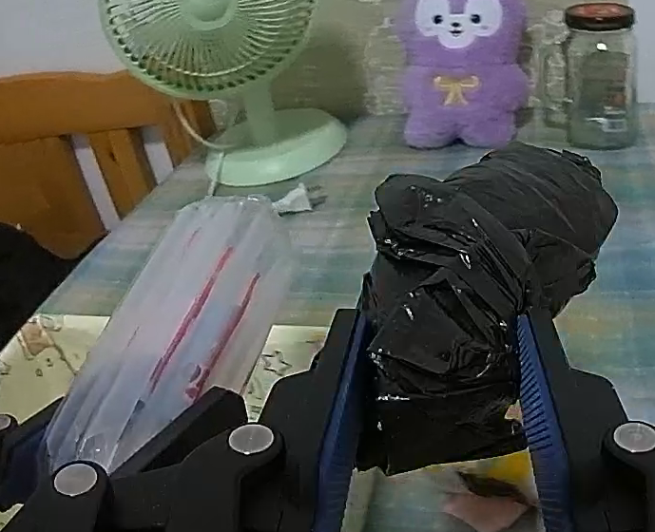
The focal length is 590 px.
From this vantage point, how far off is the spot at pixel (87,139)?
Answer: 89.2 centimetres
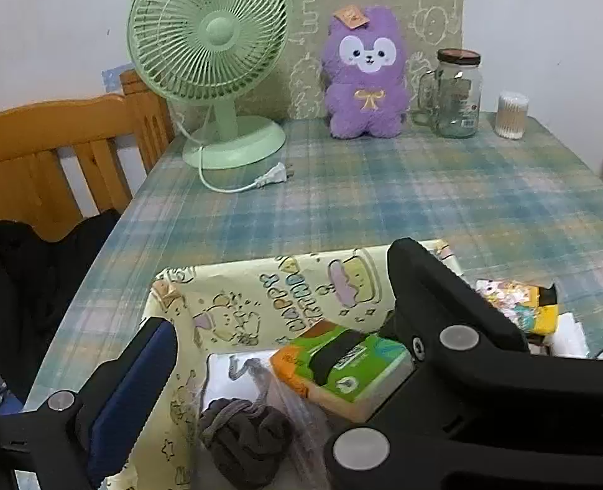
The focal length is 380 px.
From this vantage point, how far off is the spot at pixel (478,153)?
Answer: 53.3 centimetres
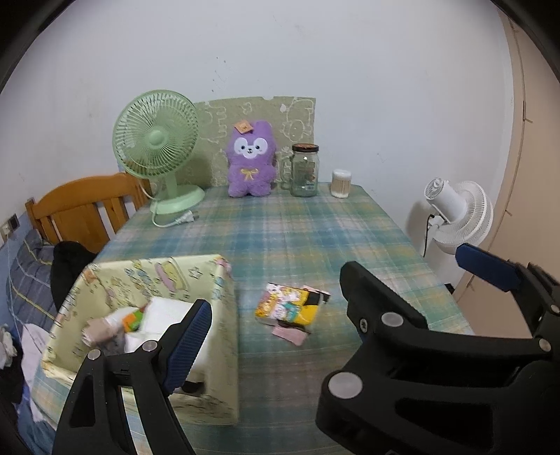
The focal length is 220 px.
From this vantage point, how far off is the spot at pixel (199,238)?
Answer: 42.2 centimetres
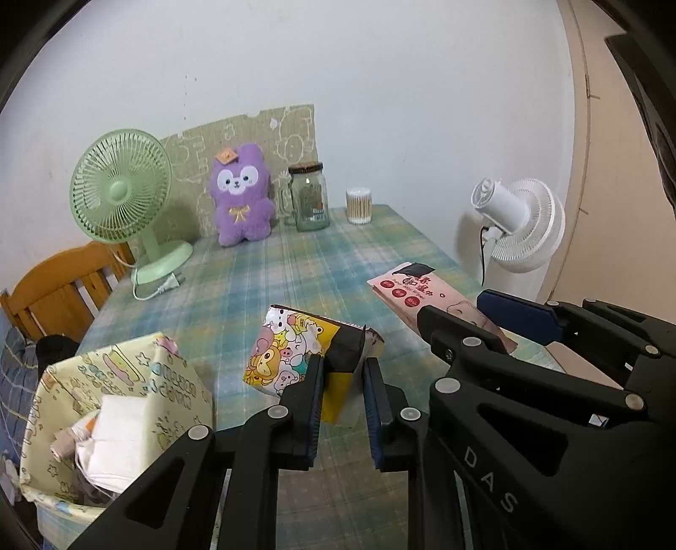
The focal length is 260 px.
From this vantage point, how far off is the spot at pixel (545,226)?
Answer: 49.3 centimetres
